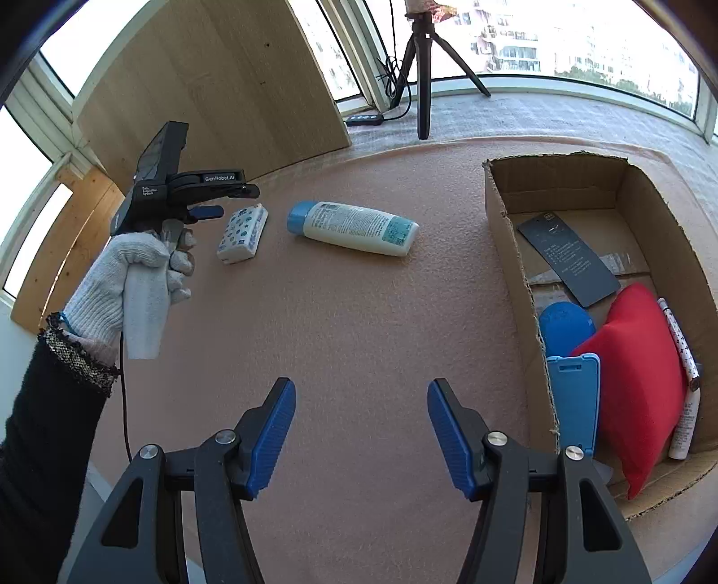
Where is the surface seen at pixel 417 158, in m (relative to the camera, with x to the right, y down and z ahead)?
(0.071, -0.191, 0.303)

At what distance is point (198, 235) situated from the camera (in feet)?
1.371

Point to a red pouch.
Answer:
[637, 373]

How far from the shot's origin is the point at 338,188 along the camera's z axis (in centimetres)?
32.5

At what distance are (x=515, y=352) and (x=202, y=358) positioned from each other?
0.317m

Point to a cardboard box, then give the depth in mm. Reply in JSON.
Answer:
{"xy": [507, 234], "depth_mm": 157}

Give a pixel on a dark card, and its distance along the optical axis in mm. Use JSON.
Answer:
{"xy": [568, 261], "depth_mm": 180}

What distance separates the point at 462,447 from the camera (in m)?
0.072

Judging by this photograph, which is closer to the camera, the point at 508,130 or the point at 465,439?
the point at 465,439

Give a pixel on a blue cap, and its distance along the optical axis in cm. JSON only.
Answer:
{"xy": [301, 218], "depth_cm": 27.9}

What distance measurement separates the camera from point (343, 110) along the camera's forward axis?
42.1 centimetres

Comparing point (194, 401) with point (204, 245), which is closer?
point (194, 401)

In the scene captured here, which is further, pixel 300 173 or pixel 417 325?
pixel 300 173

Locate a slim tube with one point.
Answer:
[687,426]

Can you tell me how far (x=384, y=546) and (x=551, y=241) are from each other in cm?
27.6

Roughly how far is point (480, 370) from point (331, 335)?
0.412ft

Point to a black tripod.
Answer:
[424, 63]

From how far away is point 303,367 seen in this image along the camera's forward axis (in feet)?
0.765

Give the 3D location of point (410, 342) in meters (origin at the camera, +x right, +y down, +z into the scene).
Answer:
(0.038, 0.024, 0.210)

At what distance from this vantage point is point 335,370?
222 millimetres

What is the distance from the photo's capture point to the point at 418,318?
8.54 inches

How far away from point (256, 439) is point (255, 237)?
295mm

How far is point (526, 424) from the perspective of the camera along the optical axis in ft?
0.504
